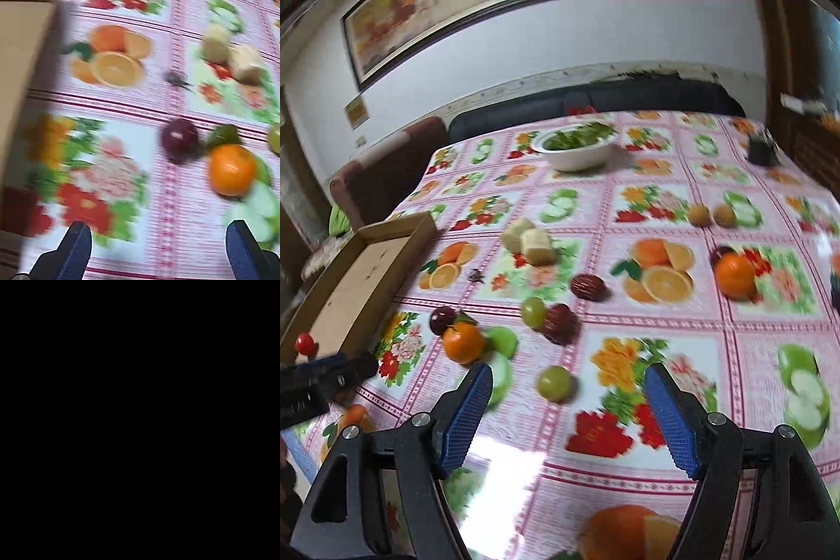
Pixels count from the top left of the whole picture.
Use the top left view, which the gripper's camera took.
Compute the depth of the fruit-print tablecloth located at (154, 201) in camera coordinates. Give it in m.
0.175 meters
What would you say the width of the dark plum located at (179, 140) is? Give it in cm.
2.7 centimeters
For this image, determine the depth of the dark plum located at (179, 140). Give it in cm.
18.0 centimeters
